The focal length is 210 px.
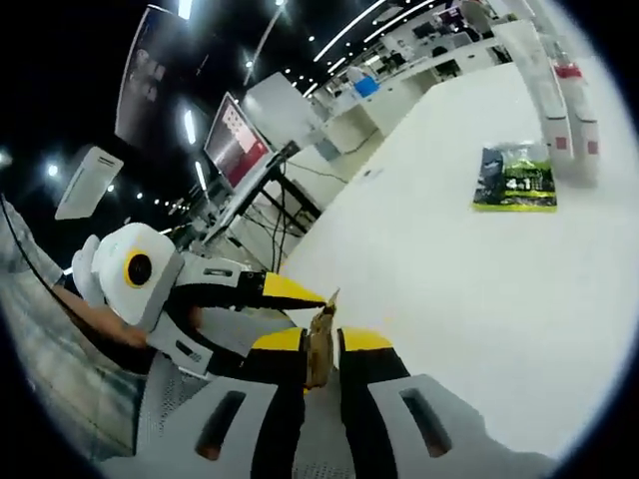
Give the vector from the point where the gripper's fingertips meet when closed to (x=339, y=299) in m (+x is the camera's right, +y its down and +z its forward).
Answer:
(0.014, 0.034, 0.158)

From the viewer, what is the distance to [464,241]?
201 mm

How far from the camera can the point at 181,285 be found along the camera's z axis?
148 mm

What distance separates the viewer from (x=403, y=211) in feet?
1.051

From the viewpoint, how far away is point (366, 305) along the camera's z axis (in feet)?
0.805

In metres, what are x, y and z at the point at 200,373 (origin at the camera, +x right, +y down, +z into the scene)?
(-0.088, 0.100, 0.109)

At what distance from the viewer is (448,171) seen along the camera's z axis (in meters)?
0.299

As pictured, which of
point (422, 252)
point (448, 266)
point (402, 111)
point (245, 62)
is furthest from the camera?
point (245, 62)

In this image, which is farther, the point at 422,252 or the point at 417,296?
the point at 422,252

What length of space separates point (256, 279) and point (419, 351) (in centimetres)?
16.0

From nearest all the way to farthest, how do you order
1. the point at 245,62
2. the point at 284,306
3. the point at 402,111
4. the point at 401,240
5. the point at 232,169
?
the point at 284,306
the point at 401,240
the point at 232,169
the point at 402,111
the point at 245,62

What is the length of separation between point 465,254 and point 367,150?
131.75 inches

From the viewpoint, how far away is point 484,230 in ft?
0.616

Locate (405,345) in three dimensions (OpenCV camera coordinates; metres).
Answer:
(0.081, 0.107, 0.173)

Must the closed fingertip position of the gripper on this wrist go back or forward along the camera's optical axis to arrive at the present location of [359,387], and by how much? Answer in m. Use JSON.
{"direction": "back", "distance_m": 0.069}

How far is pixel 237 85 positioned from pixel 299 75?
1.868m

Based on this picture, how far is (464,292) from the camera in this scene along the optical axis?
6.50 inches

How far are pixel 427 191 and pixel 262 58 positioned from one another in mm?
4831

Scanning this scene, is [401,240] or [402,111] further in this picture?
[402,111]

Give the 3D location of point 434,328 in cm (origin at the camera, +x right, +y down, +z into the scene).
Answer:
(10.6, 8.8, 16.4)

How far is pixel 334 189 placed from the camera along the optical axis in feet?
7.281

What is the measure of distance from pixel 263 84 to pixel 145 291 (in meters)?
5.200

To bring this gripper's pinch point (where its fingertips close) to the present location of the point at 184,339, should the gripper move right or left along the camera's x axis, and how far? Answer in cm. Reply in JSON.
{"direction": "left", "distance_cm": 11.7}

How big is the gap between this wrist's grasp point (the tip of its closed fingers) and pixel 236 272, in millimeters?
95

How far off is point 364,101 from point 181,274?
3.150 meters

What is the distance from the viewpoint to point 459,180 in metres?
0.267

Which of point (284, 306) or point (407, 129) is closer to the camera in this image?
point (284, 306)
